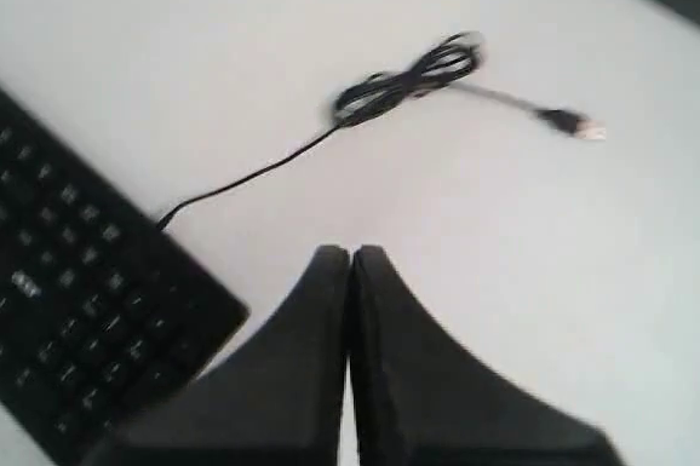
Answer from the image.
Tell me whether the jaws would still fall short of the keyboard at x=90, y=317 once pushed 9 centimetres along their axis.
yes

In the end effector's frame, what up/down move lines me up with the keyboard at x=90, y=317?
down 0.139 metres

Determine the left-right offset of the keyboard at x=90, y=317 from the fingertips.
left 0.147 metres

